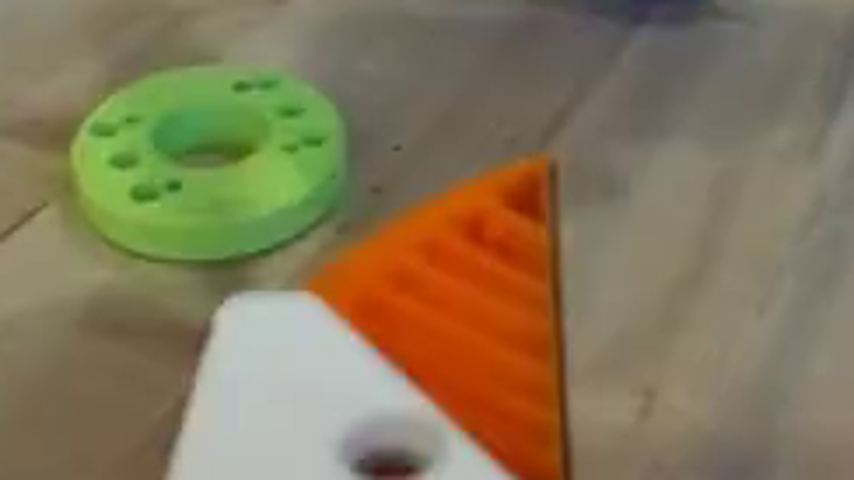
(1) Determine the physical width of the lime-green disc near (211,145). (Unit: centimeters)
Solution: about 8.7 centimeters
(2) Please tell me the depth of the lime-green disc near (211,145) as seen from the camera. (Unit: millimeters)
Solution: about 449 millimeters
